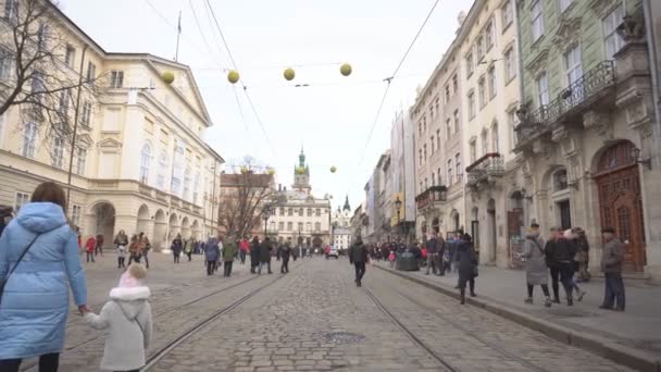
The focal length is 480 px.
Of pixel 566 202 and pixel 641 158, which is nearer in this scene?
pixel 641 158

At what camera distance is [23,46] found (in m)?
15.3

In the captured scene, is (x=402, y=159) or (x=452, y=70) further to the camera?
(x=402, y=159)

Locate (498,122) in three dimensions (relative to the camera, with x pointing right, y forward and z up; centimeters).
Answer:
(903, 2581, 342)

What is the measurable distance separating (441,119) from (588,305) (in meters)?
28.8

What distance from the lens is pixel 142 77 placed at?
45.1m

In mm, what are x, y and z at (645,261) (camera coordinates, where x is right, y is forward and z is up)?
(9378, 14305, -2251)

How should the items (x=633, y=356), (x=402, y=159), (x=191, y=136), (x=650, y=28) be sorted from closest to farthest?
(x=633, y=356) → (x=650, y=28) → (x=402, y=159) → (x=191, y=136)

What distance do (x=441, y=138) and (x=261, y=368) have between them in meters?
33.9

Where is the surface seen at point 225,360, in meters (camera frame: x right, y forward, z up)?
(-1.24, 5.67, -2.06)

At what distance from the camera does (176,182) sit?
5675 cm

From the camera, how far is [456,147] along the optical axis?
3316cm

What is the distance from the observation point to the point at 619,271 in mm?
9172

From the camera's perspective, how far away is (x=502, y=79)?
25.4m

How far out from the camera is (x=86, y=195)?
42.0 m

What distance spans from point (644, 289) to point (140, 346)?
13.4 meters

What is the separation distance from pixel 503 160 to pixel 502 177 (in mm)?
911

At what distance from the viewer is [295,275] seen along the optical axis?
22.7 meters

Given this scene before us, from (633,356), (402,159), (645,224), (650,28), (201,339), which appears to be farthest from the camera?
(402,159)

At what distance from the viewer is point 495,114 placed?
26406mm

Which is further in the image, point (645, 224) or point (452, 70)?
point (452, 70)

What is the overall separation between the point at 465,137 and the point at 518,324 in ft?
78.3

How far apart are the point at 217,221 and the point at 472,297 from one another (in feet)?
223
